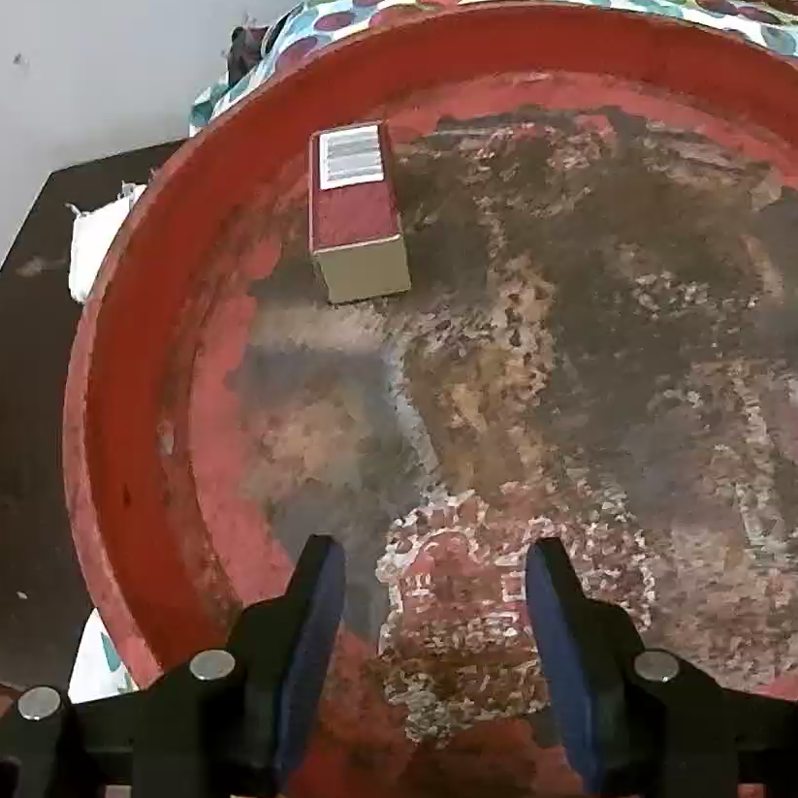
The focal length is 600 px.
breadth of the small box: 0.03m
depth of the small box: 0.18m
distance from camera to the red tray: 0.18m
